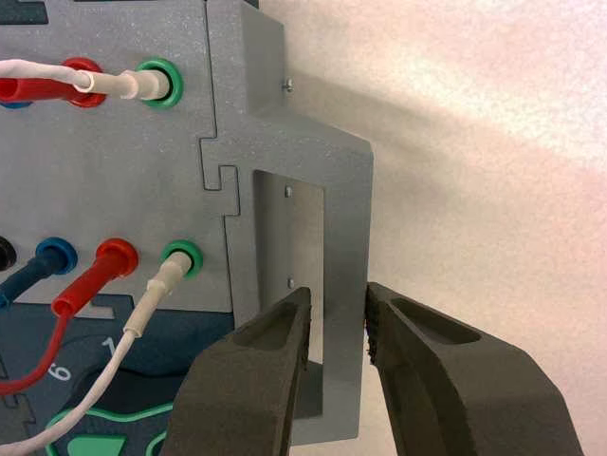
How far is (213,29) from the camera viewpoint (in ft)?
0.370

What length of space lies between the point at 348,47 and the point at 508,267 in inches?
5.87

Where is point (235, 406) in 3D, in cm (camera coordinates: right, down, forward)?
(-1.2, 3.1, 7.0)

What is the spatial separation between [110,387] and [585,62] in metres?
0.246

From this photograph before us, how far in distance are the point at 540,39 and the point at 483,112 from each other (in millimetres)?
38

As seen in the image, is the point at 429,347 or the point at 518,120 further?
the point at 518,120

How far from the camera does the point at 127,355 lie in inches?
6.18

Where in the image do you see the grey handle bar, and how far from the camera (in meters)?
[345, 275], 0.135 meters

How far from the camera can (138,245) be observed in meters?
0.139

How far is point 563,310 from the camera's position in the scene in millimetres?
233

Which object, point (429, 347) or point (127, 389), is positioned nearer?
point (429, 347)

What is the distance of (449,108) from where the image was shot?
0.652ft

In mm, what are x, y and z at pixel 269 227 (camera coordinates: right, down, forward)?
(-12, 0, 146)

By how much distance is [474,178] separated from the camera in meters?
0.211

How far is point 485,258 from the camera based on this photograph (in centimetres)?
22.7

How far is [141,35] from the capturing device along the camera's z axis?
11.5cm

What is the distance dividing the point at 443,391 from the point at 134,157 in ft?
0.359
